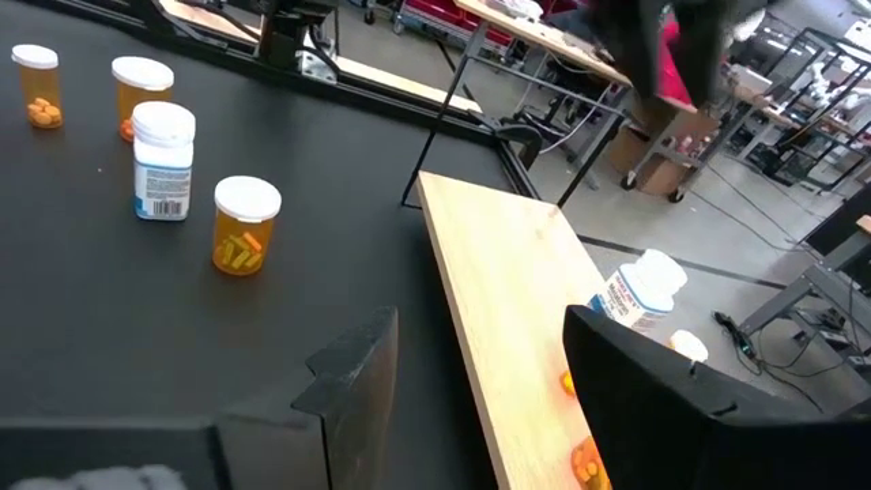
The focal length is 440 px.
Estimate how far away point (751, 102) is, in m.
3.208
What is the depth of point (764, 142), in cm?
490.8
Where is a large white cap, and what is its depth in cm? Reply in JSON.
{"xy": [140, 72], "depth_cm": 38.0}
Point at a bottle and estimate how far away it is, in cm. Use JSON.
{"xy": [165, 121], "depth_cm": 31.5}
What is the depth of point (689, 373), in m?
0.069
